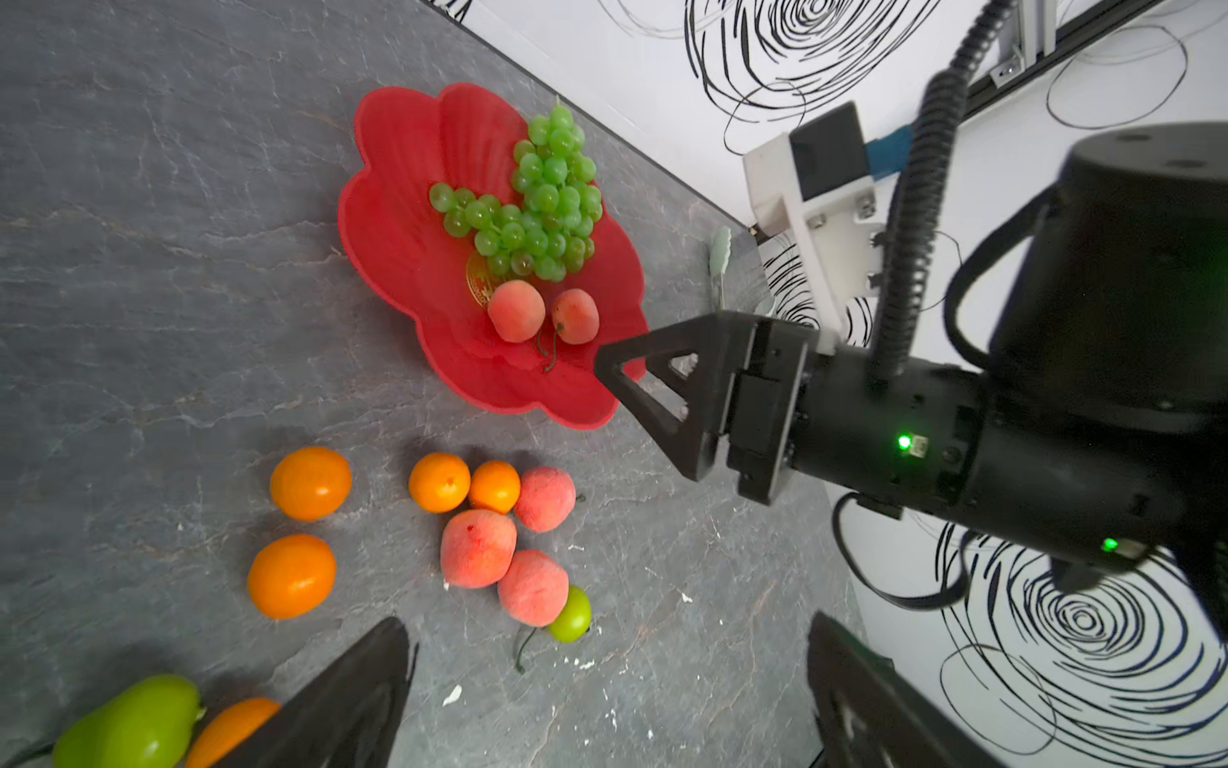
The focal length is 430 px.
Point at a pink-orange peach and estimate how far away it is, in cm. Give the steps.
Pixel: (518, 308)
Endpoints: (492, 323), (542, 298)
Span in the image = √((542 − 492)² + (323 − 298)²) = 56 px
Real span ≈ 3.9 cm
Distance from the camera = focal length × real span ÷ span in the image = 430 × 3.9 ÷ 56 = 29.9 cm
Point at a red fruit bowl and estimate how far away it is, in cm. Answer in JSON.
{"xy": [428, 139], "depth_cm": 30.1}
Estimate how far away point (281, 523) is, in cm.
20.9
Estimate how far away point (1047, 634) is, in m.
0.554
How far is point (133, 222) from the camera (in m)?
0.205
